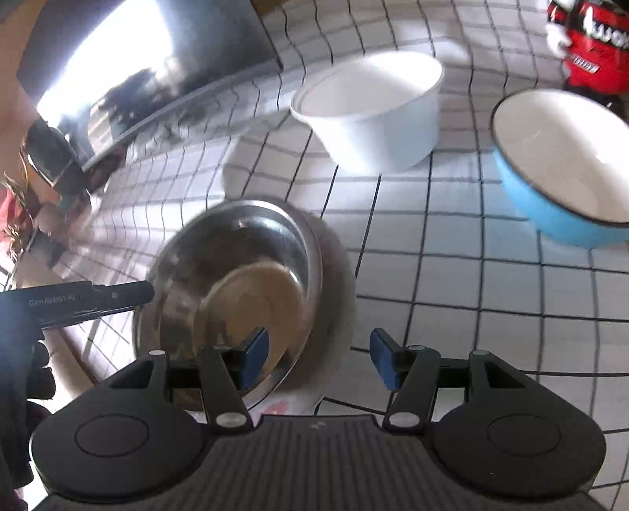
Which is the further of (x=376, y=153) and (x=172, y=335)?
(x=376, y=153)

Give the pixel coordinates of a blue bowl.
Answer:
[566,165]

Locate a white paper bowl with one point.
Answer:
(374, 110)

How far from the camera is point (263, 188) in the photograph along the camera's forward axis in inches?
11.97

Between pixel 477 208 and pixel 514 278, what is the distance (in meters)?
0.066

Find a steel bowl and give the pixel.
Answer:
[244,275]

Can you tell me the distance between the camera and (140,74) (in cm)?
34.4

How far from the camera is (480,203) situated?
207mm

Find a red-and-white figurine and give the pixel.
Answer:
(590,43)

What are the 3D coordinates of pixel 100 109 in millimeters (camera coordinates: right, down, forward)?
(-459, -328, 430)

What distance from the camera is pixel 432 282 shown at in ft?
0.643

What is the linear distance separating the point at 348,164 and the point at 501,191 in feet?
0.464

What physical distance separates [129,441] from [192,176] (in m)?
0.350

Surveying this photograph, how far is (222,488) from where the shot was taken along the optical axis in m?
0.037

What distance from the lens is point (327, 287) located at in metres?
0.135

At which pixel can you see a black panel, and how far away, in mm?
(149, 71), 334 mm

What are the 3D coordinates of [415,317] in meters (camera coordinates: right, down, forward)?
(0.067, 0.036, 0.189)

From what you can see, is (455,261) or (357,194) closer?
(455,261)

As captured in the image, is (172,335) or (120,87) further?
(120,87)

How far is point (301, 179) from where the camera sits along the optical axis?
30.3cm

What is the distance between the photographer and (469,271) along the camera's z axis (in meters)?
0.188

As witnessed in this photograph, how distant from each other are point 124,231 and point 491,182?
1.762 ft
